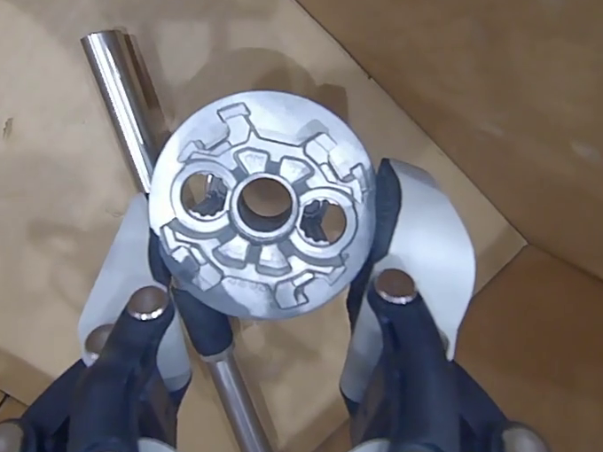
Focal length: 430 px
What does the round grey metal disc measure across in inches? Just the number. 2.2
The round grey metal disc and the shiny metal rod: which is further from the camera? shiny metal rod
